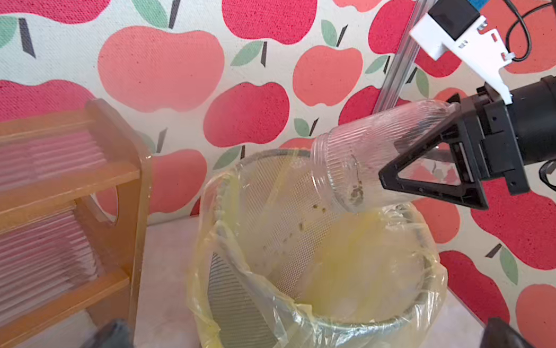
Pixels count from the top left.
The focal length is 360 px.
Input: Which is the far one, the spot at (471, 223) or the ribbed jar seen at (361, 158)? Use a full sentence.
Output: Of the spot at (471, 223) and the ribbed jar seen at (361, 158), the more distant from the viewpoint is the spot at (471, 223).
